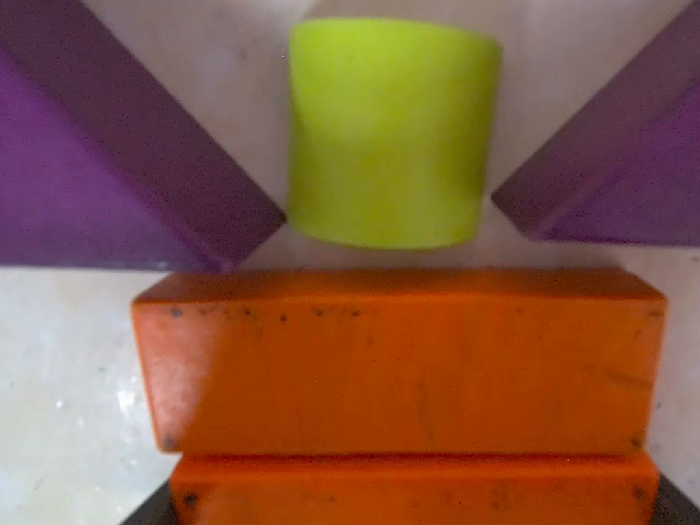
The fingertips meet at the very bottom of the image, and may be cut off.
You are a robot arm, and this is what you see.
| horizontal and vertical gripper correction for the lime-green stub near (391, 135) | left 0 inches, then up 3 inches |
